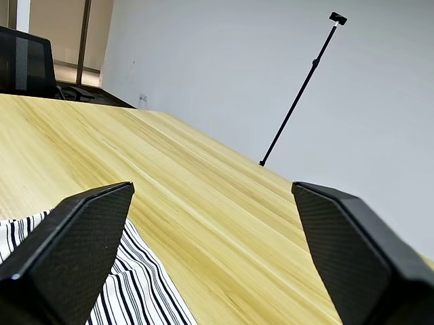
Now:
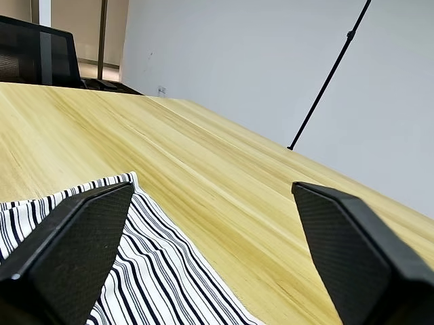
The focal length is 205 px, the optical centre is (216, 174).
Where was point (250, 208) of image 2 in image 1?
[213, 223]
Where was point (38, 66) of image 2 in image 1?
[12, 71]
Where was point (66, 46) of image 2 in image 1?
[43, 53]
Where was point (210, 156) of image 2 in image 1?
[181, 171]
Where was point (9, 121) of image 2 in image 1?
out of view
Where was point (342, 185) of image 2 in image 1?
hidden
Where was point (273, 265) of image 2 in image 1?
[226, 278]
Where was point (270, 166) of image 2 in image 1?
[239, 181]
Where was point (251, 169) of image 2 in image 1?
[219, 184]
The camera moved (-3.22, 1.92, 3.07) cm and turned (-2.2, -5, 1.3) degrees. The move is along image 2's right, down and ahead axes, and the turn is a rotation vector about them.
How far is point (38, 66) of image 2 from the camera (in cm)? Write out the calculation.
Match in image 1: (12, 71)
Lens distortion: too large to triangulate
Depth by eye ≈ 99.0 cm
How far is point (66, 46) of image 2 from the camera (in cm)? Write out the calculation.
Match in image 1: (43, 53)
Lens distortion: small
With the camera's turn undone = (43, 53) rotated by (2.2, 5, -1.3) degrees = (66, 54)
Parallax in y = 54 - 46 = 8 px, too small to triangulate
Depth by eye ≈ 105.6 cm
